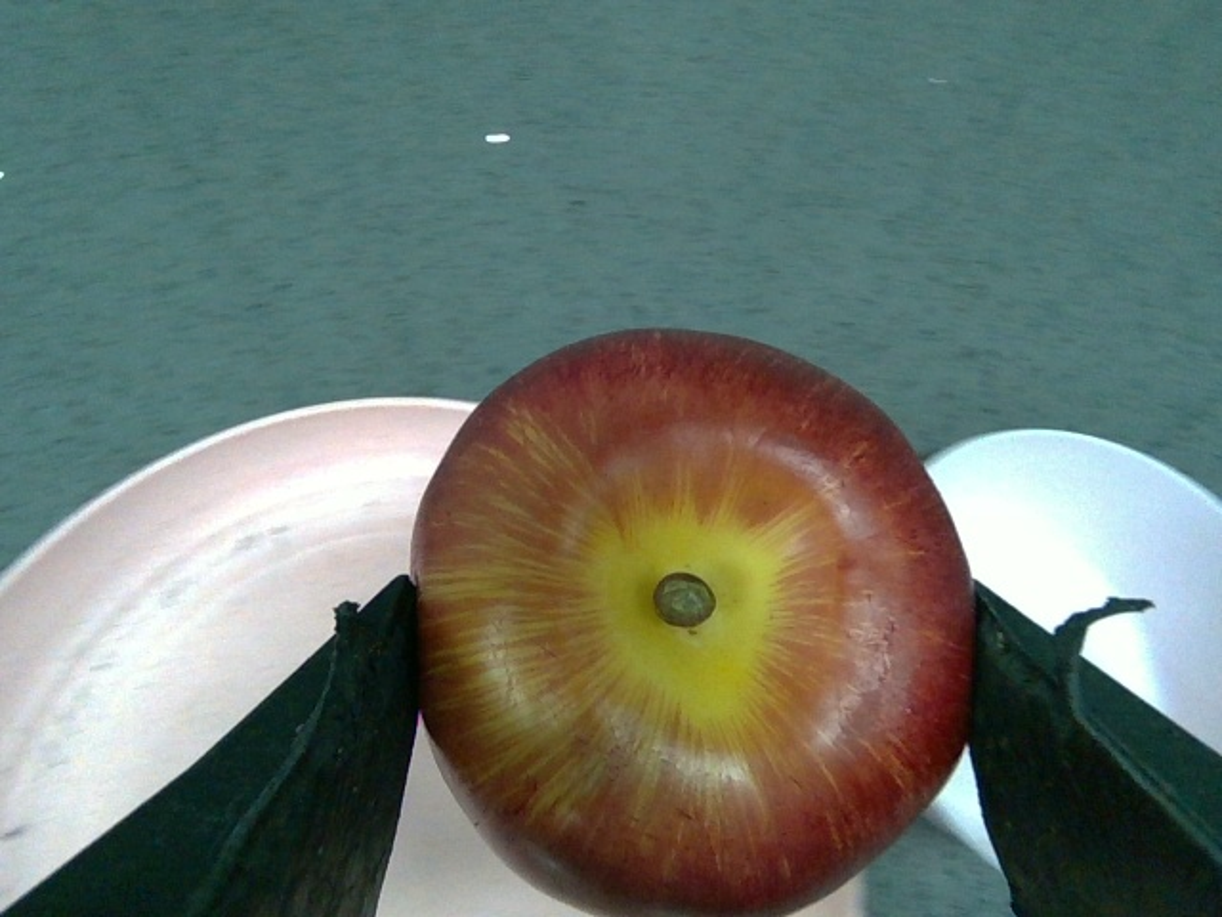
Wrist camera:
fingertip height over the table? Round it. 12 centimetres
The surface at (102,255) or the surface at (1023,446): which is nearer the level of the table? the surface at (102,255)
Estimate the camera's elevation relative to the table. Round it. 22 centimetres
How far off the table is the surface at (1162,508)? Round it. 4 centimetres
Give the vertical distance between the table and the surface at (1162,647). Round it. 2 centimetres
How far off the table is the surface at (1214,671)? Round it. 3 centimetres
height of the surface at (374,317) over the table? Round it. 0 centimetres
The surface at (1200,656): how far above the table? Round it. 3 centimetres
